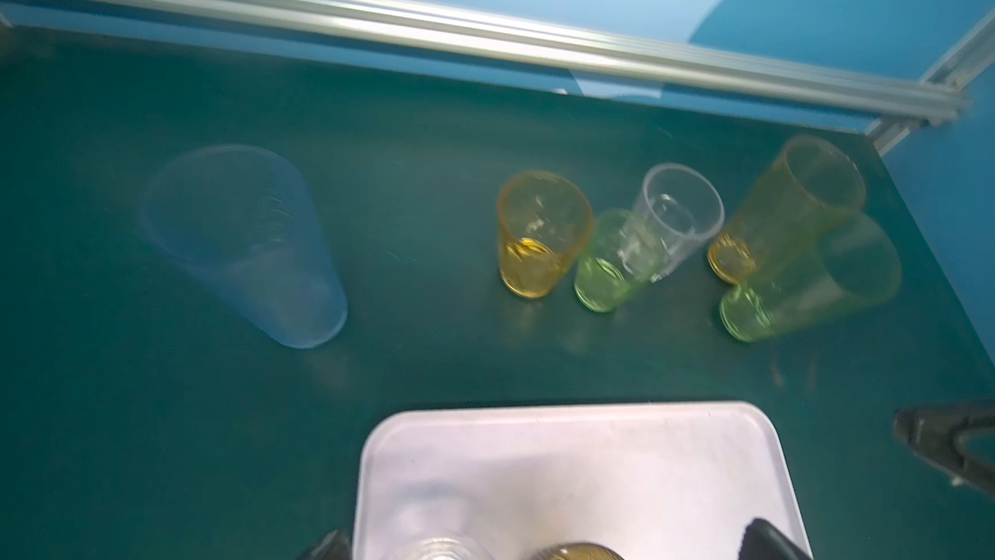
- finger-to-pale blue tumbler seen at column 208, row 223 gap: 28.3 centimetres
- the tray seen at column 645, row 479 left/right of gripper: right
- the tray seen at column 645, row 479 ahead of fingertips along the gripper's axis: 18.5 centimetres
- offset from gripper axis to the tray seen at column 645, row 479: 9.3 centimetres right, 18.5 centimetres down
